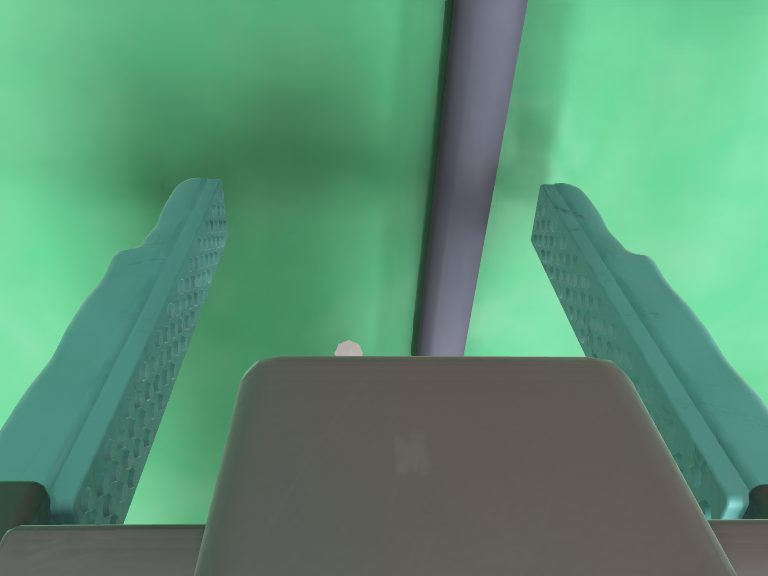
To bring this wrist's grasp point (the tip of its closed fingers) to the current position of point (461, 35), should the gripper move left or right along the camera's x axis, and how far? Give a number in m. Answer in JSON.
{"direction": "right", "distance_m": 0.019}

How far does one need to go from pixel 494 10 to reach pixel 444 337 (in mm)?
92

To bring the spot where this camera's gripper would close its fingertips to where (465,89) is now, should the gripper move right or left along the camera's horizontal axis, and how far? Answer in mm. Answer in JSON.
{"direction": "right", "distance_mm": 20}

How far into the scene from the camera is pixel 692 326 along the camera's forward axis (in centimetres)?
11.1

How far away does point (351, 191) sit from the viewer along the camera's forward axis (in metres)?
0.185

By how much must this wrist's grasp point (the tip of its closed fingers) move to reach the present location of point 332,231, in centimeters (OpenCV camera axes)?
(-1.5, 0.3, 2.4)

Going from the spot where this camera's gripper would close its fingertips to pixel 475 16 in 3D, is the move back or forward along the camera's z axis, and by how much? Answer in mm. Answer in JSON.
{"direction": "back", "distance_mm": 20}

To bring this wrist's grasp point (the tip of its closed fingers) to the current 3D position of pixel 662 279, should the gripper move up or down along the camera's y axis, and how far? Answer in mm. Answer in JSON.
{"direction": "down", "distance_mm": 19}

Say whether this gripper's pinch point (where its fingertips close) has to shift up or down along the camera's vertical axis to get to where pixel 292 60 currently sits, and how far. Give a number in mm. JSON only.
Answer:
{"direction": "up", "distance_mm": 38}

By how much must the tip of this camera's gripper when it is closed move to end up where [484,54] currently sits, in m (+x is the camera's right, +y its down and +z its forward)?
(0.024, -0.035, -0.017)

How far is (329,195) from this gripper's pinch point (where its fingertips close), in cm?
2.4

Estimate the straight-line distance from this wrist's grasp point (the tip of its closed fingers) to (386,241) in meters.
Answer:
0.028

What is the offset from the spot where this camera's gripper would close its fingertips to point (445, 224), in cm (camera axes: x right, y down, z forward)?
(1.7, 0.3, 0.8)

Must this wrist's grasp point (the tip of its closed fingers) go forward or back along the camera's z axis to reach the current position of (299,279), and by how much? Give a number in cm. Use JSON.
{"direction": "forward", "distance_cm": 3.2}

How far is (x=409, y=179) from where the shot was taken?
18.4 centimetres

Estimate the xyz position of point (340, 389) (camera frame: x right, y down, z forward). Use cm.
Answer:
(-0.3, 0.8, 4.7)

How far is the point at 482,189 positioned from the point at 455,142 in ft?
0.048

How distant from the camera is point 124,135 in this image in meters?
0.172

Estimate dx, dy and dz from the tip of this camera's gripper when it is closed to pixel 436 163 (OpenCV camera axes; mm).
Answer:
(16, -15, 15)
